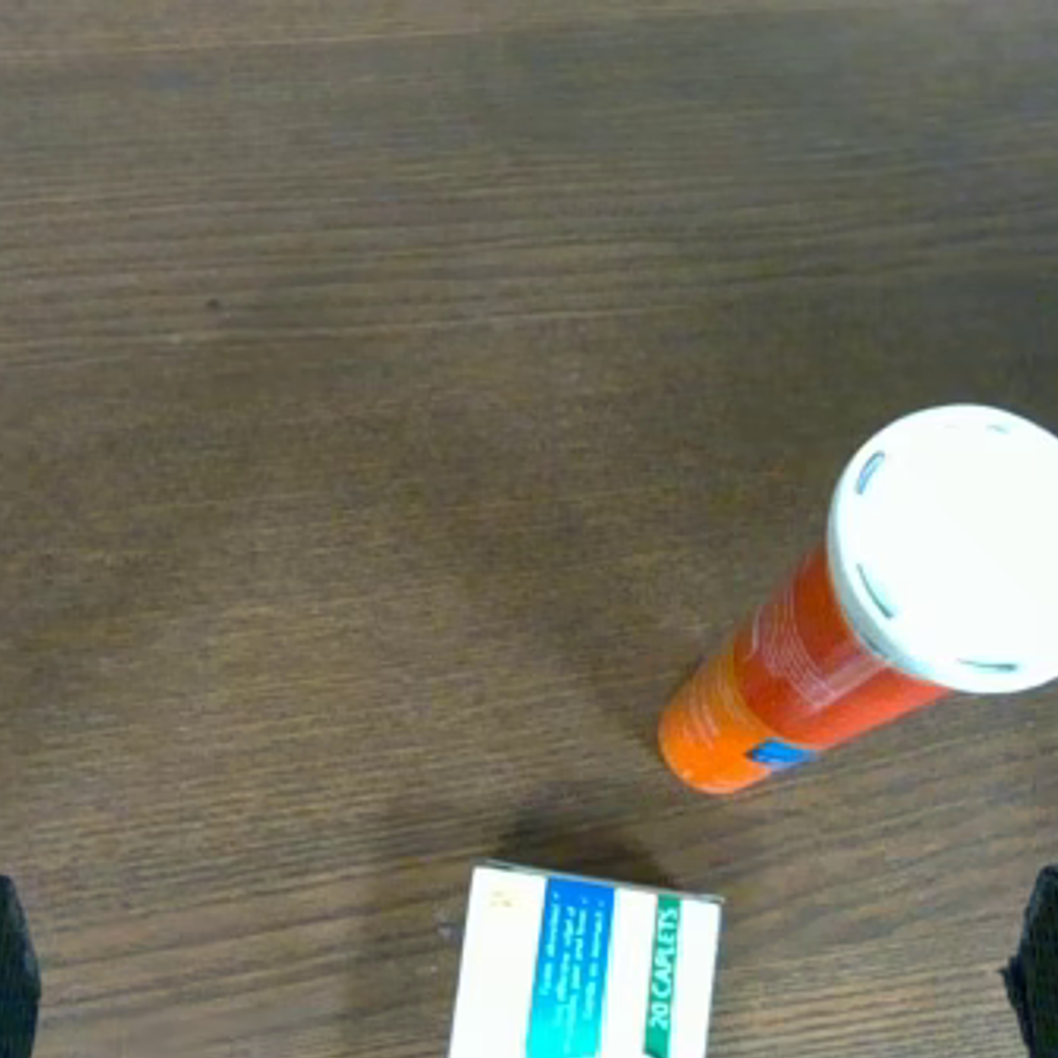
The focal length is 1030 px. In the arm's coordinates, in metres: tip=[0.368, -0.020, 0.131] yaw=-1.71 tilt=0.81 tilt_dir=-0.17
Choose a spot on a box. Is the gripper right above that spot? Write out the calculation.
Box: pixel (590, 993)
Going straight down, the gripper lands at: (509, 940)
Offset right in the picture: about 0.016 m
Offset up in the picture: about -0.010 m
Picture right, in the arm's axes = (cos(yaw), sin(yaw)) = (cos(-1.71), sin(-1.71)) = (-0.139, -0.990)
Picture up, in the arm's axes = (-sin(yaw), cos(yaw)) = (0.990, -0.139)
Move = offset right * picture right + offset up * picture up = 0.016 * (-0.139, -0.990) + (-0.010) * (0.990, -0.139) = (-0.012, -0.014) m
New position = tip + move = (0.368, -0.020) + (-0.012, -0.014) = (0.356, -0.034) m
Distance to move = sqrt((-0.012)^2 + (-0.014)^2) = 0.018 m
Lined up (within 0.02 m)? 0.018 < 0.02, so yes
